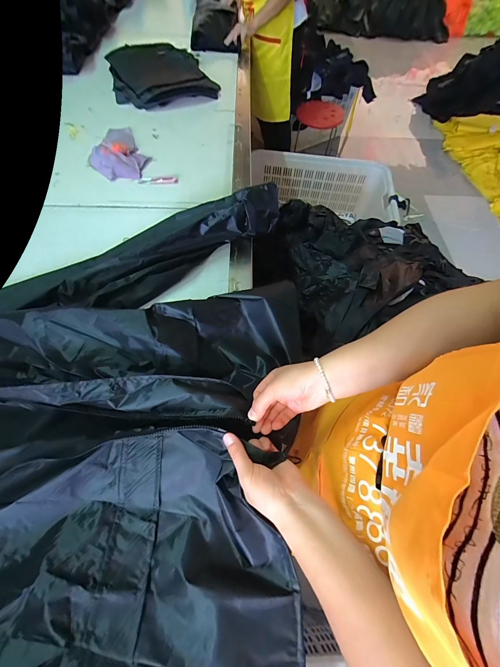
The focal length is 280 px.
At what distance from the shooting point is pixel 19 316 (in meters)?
0.44

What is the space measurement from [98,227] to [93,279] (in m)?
0.21

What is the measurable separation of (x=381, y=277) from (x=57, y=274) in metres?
0.89

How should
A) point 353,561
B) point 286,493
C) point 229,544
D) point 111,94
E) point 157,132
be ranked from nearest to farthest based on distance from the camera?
point 353,561 < point 286,493 < point 229,544 < point 157,132 < point 111,94

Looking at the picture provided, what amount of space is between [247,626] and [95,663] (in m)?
0.17

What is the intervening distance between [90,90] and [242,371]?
1.17 m

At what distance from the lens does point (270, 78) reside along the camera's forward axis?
4.554ft

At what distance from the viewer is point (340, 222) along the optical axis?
1.08 m

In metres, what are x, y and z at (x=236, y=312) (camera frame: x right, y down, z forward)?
(-0.023, -0.036, 0.478)

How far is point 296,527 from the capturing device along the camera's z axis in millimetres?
284

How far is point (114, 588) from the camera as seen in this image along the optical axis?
334 millimetres

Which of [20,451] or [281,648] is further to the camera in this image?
[20,451]

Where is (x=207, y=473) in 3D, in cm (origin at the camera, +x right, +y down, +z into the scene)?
(-6.0, 19.8, 38.9)

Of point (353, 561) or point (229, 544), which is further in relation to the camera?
point (229, 544)

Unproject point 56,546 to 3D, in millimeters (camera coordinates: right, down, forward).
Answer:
(-246, 272, 351)

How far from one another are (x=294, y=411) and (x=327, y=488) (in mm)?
105

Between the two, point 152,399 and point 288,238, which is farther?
point 288,238

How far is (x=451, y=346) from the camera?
0.942ft

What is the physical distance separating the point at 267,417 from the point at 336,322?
596 mm

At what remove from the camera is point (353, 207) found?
173.1cm

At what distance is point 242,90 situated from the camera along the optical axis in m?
1.03

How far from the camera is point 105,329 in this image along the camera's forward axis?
16.91 inches

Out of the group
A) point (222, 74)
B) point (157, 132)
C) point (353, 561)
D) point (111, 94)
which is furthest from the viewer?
point (222, 74)
